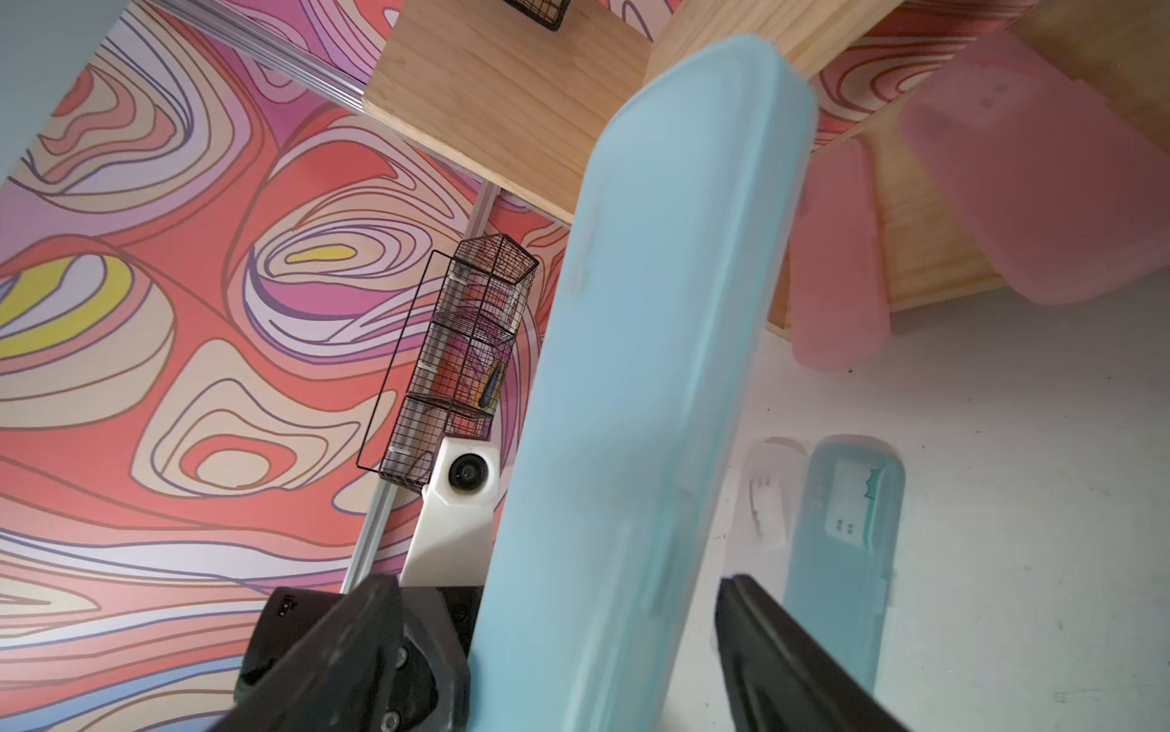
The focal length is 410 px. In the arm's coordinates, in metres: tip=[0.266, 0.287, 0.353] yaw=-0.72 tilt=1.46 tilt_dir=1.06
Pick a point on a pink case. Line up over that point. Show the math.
Pink case: at (1050, 176)
Spot straight below the gripper: right of the image
Gap right in the image ≈ 0.161 m (as if seen from straight overhead; perspective puts the point's pixel left of the landing spot)
Gap up in the image ≈ 0.225 m
Image right, in the arm's axes = (cos(yaw), sin(yaw)) = (cos(-0.72), sin(-0.72)) = (0.752, -0.659)
Image up, in the arm's axes = (-sin(yaw), cos(yaw)) = (0.659, 0.752)
Move = gap right × image right + gap up × image up = 0.161 × (0.752, -0.659) + 0.225 × (0.659, 0.752) = (0.269, 0.063) m
New position = tip + move = (0.266, 0.287) + (0.269, 0.063) = (0.535, 0.350) m
Distance to move = √(0.269² + 0.063²) = 0.276 m
Lined up to begin with (within 0.02 m)? 0.276 ≥ 0.02, so no
